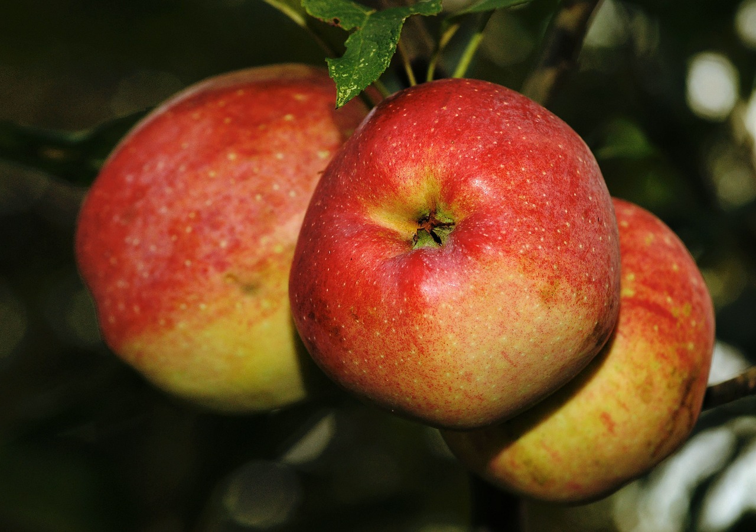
Q: Is the apple located at (458, 257) small enough across to fit a 4 cm opening? Write 1 for yes and 0 for no.
A: 0
